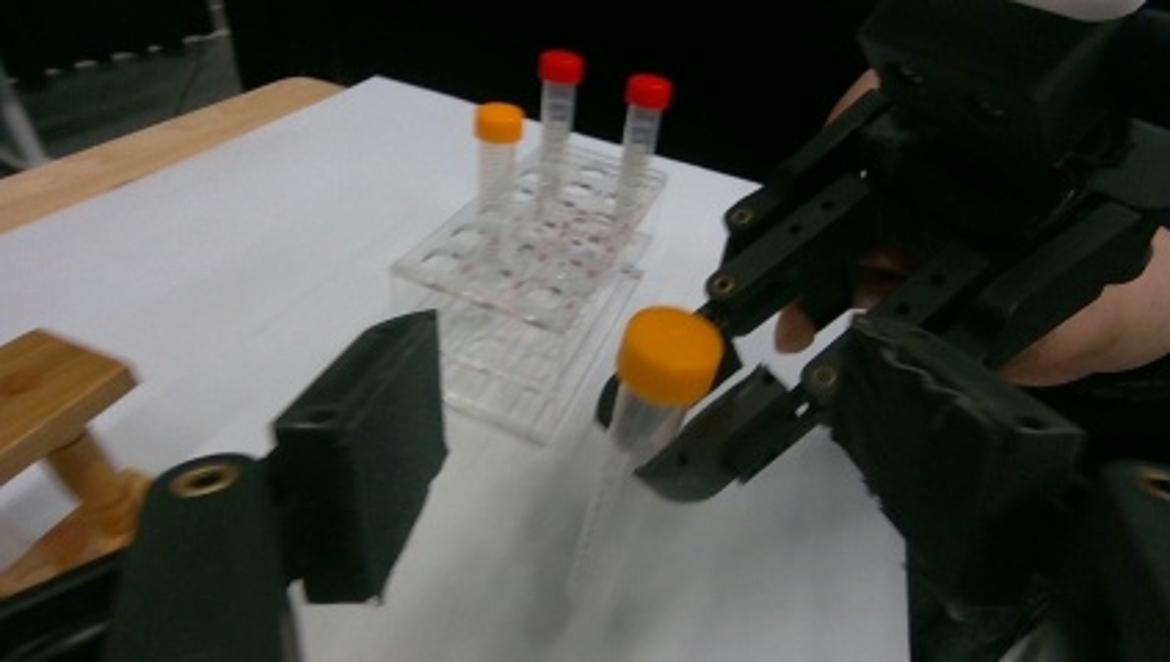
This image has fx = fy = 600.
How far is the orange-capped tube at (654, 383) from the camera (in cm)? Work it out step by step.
Physical span ≈ 1.9 cm
Endpoints: (615, 372), (702, 398)
Span in pixels = sqrt((702 - 615)^2 + (398 - 372)^2) = 91 px
Depth = focal length * physical span / span in pixels = 600 * 1.9 / 91 = 12.5 cm
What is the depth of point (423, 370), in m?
0.093
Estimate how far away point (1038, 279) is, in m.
0.124
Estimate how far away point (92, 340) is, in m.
0.288
